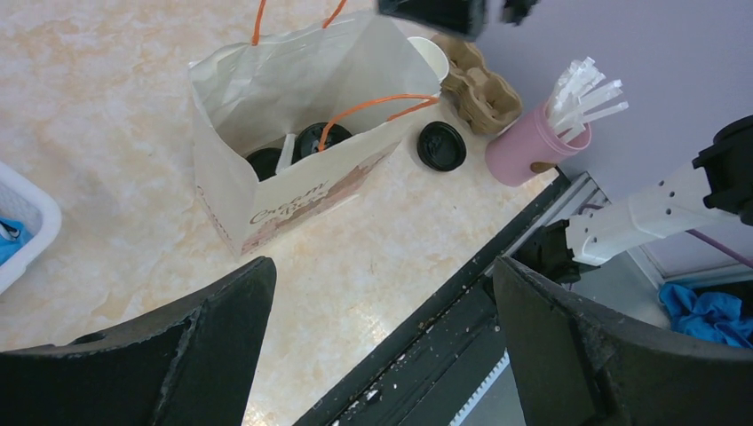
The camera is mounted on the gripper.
**Question:** my fingertips and the bag located at (294,80): how far apart in mm? Answer in JSON.
**Answer:** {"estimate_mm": 335}

